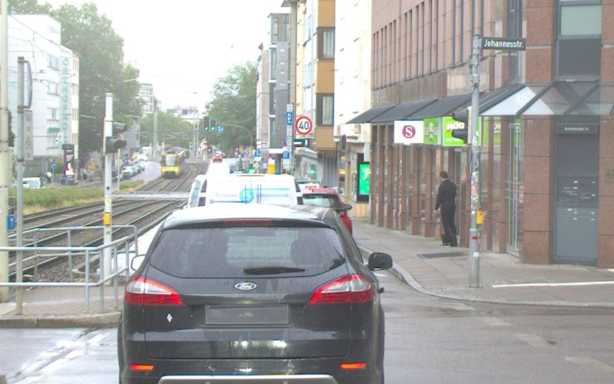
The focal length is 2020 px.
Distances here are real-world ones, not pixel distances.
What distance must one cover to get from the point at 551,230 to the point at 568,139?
5.35 ft

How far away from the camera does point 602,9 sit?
3553cm

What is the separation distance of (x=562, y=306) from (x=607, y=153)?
911cm

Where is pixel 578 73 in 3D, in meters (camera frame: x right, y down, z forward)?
(4.79, -2.07, 35.72)

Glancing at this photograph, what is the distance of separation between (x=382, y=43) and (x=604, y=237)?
139 feet

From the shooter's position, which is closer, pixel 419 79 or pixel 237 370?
pixel 237 370

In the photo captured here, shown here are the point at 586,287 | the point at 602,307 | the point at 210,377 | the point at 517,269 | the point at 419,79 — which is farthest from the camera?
the point at 419,79

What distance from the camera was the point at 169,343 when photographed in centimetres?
1273

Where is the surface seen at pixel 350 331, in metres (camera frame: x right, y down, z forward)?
(0.27, 0.87, 12.69)

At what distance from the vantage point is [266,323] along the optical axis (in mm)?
12606

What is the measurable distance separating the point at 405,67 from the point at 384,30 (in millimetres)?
11174

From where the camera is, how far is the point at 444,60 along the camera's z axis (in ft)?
176

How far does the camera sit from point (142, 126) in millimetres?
33450

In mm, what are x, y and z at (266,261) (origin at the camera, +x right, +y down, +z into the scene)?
(-257, 435, 12684)

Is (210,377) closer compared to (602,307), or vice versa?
(210,377)

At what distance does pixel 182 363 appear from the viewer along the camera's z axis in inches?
499

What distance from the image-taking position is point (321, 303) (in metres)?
12.6

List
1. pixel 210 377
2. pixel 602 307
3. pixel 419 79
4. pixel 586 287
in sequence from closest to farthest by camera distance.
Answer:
pixel 210 377 → pixel 602 307 → pixel 586 287 → pixel 419 79

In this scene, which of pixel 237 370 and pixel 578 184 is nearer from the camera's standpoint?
pixel 237 370

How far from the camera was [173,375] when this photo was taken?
12.7m

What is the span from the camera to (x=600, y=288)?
30.0 m

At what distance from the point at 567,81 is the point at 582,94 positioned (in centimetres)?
35

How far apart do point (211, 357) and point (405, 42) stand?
5402 centimetres
